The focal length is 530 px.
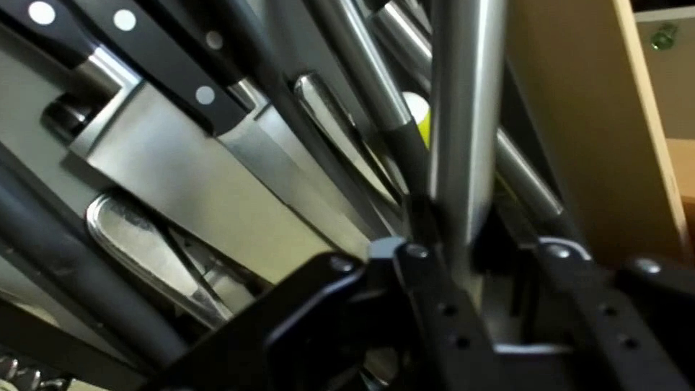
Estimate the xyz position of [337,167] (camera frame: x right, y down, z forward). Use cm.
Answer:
(-0.5, -1.4, 26.4)

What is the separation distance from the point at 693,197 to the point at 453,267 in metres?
0.25

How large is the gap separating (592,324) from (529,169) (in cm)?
21.2

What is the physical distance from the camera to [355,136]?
272 mm

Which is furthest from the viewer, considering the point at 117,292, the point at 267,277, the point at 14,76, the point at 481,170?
the point at 267,277

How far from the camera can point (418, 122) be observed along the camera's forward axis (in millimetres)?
267

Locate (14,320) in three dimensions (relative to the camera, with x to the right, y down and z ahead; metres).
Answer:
(-0.117, 0.044, 0.191)

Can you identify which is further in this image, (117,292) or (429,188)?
(117,292)

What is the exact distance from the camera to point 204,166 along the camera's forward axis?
213mm

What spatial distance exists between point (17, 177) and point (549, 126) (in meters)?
0.28

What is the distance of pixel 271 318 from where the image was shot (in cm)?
10.2

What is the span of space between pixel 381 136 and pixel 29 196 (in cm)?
14.6

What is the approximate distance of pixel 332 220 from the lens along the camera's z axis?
0.818 ft

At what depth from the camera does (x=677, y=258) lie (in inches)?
13.31

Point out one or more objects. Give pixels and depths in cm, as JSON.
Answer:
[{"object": "dark tray", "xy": [16, 214], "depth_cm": 17.4}]

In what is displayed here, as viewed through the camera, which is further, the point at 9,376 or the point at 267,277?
the point at 267,277

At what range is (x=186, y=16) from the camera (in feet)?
0.66

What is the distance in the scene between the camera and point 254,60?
0.22 m
